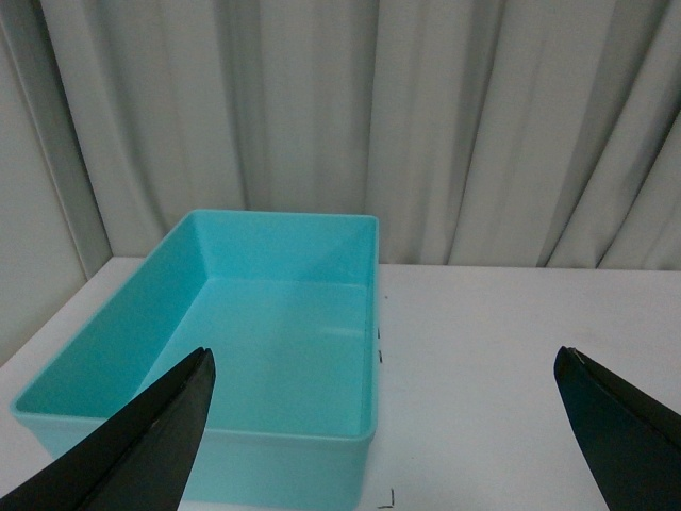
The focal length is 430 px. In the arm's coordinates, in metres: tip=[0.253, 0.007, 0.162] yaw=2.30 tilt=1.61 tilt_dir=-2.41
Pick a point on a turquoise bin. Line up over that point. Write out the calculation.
Turquoise bin: at (267, 329)
Going straight down, the gripper lands: below the picture
Error right in the picture ~ -0.087 m
Error up in the picture ~ 0.320 m
Picture right, in the arm's axes = (cos(yaw), sin(yaw)) = (cos(2.30), sin(2.30)) = (-0.666, 0.746)
Picture up, in the arm's axes = (-sin(yaw), cos(yaw)) = (-0.746, -0.666)
Move = error right * picture right + error up * picture up = -0.087 * (-0.666, 0.746) + 0.320 * (-0.746, -0.666) = (-0.181, -0.278) m
Target = tip + move = (0.253, 0.007) + (-0.181, -0.278) = (0.072, -0.271) m
Length of the move = sqrt((-0.181)**2 + (-0.278)**2) = 0.332 m
Lined up before the move (within 0.02 m)? 0.332 >= 0.02, so no
